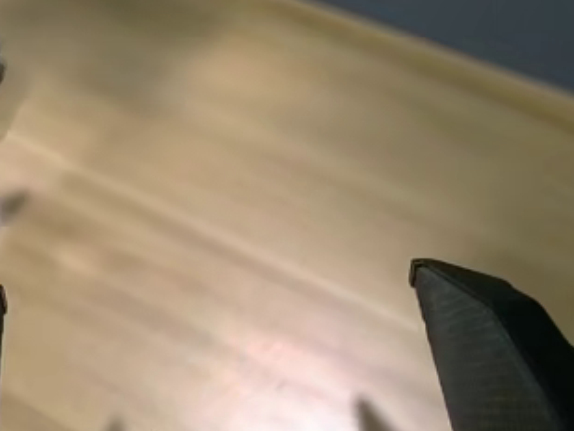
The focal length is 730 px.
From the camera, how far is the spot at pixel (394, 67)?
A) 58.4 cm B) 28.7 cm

B

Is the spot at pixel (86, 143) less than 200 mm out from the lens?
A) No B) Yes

A

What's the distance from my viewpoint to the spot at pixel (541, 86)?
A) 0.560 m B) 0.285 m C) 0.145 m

B

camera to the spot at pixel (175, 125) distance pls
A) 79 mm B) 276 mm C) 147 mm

B

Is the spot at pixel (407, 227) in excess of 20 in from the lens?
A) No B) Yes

A

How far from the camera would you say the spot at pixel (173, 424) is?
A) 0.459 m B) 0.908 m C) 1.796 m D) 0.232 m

D

